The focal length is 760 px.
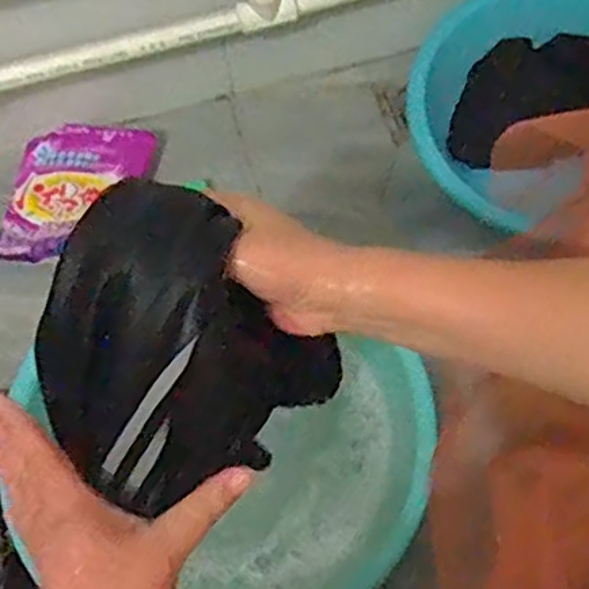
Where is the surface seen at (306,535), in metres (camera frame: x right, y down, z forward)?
(0.012, 0.232, 0.729)

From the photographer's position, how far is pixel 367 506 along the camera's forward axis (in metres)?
0.727

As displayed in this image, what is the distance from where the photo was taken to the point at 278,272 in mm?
427

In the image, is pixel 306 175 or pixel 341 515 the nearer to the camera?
pixel 341 515

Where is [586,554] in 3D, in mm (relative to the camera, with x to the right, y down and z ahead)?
(167, 148, 420)

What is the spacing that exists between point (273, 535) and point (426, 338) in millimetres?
383

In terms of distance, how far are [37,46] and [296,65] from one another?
13.37 inches

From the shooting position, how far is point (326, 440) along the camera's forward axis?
767mm

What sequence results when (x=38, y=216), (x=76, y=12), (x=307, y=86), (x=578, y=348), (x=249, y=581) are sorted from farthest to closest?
1. (x=307, y=86)
2. (x=38, y=216)
3. (x=76, y=12)
4. (x=249, y=581)
5. (x=578, y=348)

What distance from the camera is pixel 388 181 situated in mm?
943

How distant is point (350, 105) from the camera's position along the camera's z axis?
1.001 m

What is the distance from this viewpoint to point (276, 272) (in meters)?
0.427

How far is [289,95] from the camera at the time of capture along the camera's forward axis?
101.4 centimetres

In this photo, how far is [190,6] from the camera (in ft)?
2.676

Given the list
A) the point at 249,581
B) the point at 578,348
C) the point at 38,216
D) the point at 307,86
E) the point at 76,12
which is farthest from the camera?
the point at 307,86

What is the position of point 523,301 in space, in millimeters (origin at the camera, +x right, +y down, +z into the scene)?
(123, 4, 400)

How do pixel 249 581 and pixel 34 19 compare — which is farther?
pixel 34 19

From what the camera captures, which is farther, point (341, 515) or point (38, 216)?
point (38, 216)

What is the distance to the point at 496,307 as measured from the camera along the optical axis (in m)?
0.406

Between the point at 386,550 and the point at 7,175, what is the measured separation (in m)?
0.642

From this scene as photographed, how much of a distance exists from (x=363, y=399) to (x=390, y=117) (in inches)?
15.62

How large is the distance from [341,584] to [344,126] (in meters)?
0.569

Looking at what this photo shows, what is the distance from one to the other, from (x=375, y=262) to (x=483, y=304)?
6.4 centimetres
